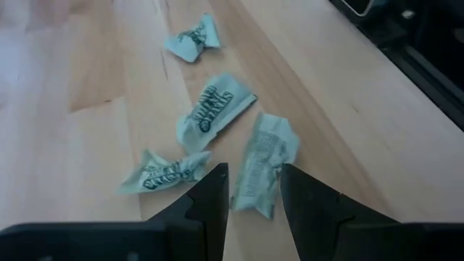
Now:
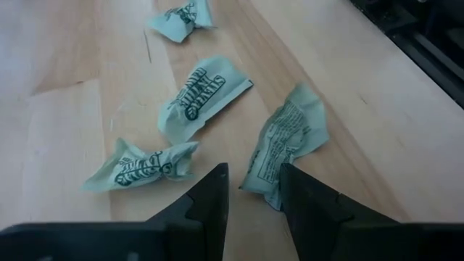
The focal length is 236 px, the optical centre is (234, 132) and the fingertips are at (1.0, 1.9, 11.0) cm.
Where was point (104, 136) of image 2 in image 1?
[131, 148]
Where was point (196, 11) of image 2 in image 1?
[205, 33]
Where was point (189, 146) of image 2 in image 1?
[203, 155]
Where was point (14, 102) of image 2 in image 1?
[54, 119]
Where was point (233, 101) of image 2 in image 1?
[240, 114]
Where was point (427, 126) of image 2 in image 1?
[413, 132]
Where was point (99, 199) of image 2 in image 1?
[130, 201]
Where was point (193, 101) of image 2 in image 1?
[205, 115]
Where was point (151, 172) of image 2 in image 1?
[174, 177]
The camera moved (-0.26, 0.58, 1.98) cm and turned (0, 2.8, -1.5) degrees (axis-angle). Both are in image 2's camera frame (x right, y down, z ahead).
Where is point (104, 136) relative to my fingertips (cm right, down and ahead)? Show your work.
In image 1: (131, 148)
Lens distortion: small
Corrected for the turn = (131, 148) rotated by (0, -2.8, 1.5) degrees = (117, 145)
Disparity in x = 117 - 104 = 13 px
Pixels from centre = 117 - 234 = -117 px
Depth = (focal length * move right - pixels from centre * move ahead) / disparity = (236 * (-0.26) - (-117) * 1.98) / 13 = (-61.36 - (-231.66)) / 13 = 170.3 / 13 = 13.1 cm
Right of the camera = (x - centre x) * depth / focal length = (104 - 234) * 13.1 / 236 = -7.2 cm
Down from the camera = (y - centre y) * depth / focal length = (136 - 132) * 13.1 / 236 = 0.2 cm
From the fingertips = (right, down, depth) - fingertips = (-7.2, 0.2, 13.1) - (1.0, 1.9, 11.0) = (-8.2, -1.7, 2.1) cm
Between the fingers? no
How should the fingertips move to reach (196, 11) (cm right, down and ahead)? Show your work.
In image 1: (205, 33)
Lens distortion: small
Corrected for the turn = (205, 33) rotated by (0, -2.8, 1.5) degrees = (196, 31)
Disparity in y = 31 - 11 = 20 px
Pixels from centre = 31 - 132 = -101 px
Depth = (focal length * move down - pixels from centre * move ahead) / disparity = (236 * 0.58 - (-101) * 1.98) / 20 = (136.88 - (-199.98)) / 20 = 336.86 / 20 = 16.8 cm
Right of the camera = (x - centre x) * depth / focal length = (196 - 234) * 16.8 / 236 = -2.7 cm
Down from the camera = (y - centre y) * depth / focal length = (11 - 132) * 16.8 / 236 = -8.6 cm
From the fingertips = (right, down, depth) - fingertips = (-2.7, -8.6, 16.8) - (1.0, 1.9, 11.0) = (-3.7, -10.5, 5.8) cm
Between the fingers? no
